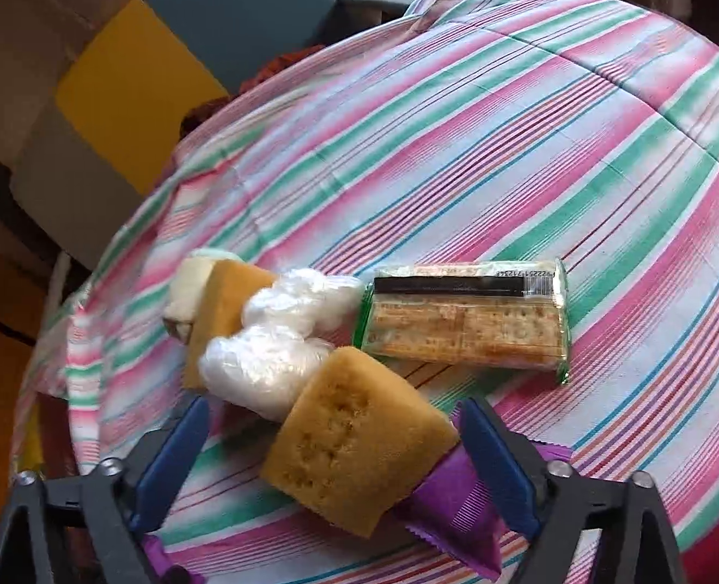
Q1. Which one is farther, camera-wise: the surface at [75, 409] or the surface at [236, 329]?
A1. The surface at [75, 409].

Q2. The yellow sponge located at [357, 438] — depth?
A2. 11.9 centimetres.

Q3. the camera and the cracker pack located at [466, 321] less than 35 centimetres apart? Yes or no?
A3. Yes.

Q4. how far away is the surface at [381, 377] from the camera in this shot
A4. 12.5 centimetres.

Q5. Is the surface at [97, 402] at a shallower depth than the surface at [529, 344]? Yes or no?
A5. No.

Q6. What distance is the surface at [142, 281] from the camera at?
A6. 29.4 centimetres.

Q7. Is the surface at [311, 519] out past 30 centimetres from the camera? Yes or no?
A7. No.

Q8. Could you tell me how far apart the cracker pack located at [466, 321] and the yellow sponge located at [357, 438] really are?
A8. 6.9 centimetres.

